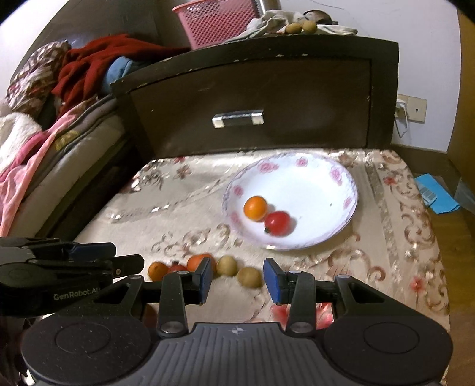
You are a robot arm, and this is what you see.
To push the white floral bowl at (314, 172) off the nearer of the photo's left and right edges, which side of it do I poke, left or right? Answer: left
Hit the white floral bowl at (314, 172) from its right side, as seen in the image: would it move toward the picture's middle? Answer: yes
